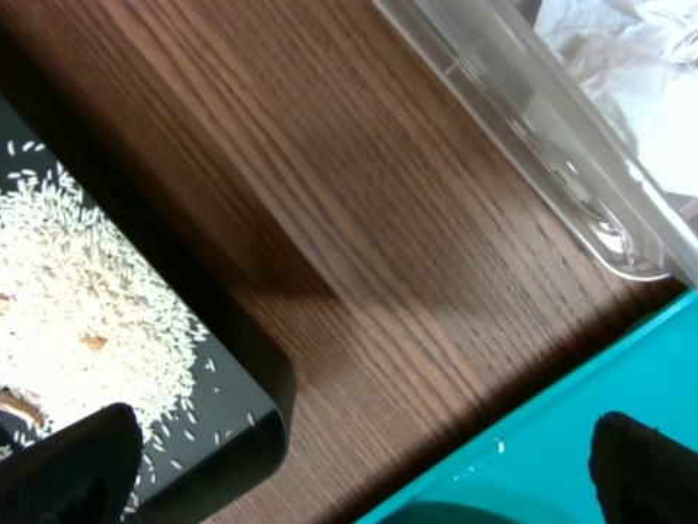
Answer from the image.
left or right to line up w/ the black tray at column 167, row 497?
left
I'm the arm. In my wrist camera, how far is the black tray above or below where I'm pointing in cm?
down by 14.3
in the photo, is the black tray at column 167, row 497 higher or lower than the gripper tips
lower
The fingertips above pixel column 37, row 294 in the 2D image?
no
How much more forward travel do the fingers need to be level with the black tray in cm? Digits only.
9.4
